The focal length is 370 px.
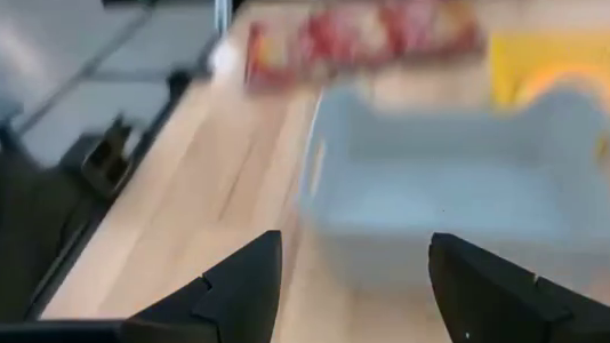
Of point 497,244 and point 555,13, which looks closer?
point 497,244

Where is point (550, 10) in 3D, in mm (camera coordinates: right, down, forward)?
(331, -217, 487)

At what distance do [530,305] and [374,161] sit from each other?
0.275 m

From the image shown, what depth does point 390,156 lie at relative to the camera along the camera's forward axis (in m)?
0.325

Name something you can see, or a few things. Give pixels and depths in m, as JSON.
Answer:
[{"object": "bin", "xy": [476, 191], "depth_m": 0.296}, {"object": "basket", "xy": [454, 191], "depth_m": 0.299}]

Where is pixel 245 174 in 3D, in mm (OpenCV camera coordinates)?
(-56, 3, 351)

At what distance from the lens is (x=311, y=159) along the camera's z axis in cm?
24.5

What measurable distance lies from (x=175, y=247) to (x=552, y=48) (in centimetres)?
37.7

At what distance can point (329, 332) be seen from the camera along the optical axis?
23.8 cm

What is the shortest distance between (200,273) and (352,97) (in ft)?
0.591

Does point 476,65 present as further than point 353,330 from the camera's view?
Yes

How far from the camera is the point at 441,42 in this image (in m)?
0.436

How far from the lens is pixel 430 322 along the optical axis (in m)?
0.233

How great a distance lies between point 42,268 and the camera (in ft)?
1.018

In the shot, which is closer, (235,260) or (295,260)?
(235,260)

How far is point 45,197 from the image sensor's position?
14.45 inches

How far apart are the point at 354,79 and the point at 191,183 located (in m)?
0.220

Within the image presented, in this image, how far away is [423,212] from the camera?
0.954 ft
